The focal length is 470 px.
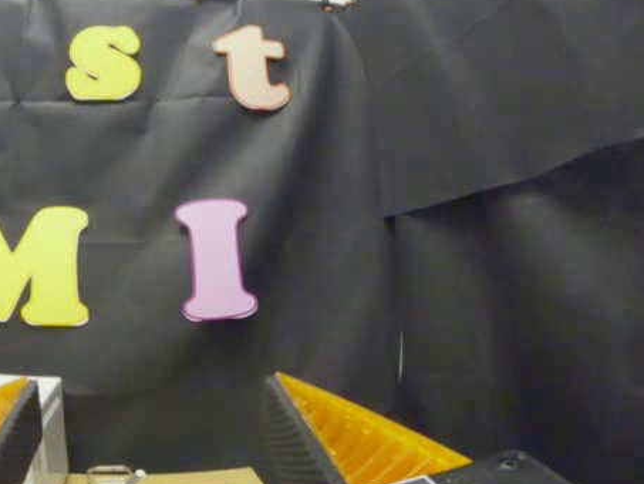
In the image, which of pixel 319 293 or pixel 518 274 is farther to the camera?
pixel 319 293

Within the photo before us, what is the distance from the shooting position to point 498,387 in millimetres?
806

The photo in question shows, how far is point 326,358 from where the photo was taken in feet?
3.411

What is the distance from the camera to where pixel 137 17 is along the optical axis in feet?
3.313

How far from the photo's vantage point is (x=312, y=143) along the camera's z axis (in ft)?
3.630

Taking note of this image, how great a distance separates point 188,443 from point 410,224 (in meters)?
0.737

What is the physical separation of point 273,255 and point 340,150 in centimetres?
33.9

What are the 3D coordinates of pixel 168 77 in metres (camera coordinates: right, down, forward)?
(-0.358, -0.464, 1.020)

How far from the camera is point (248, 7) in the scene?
44.75 inches

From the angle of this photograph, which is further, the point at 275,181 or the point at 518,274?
the point at 275,181

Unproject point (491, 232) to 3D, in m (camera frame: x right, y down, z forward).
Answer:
(0.336, -0.012, 0.845)

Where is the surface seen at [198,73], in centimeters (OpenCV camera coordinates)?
(-28.6, -47.9, 104.4)

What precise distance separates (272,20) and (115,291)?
921 mm

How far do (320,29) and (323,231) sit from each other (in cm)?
64.7

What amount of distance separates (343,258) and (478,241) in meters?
0.337

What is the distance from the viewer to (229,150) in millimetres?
1037

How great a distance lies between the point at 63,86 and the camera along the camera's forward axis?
2.972ft

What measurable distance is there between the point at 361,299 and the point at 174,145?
596mm

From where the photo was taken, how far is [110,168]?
0.927m

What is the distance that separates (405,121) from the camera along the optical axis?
40.85 inches

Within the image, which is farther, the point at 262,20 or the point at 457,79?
the point at 262,20
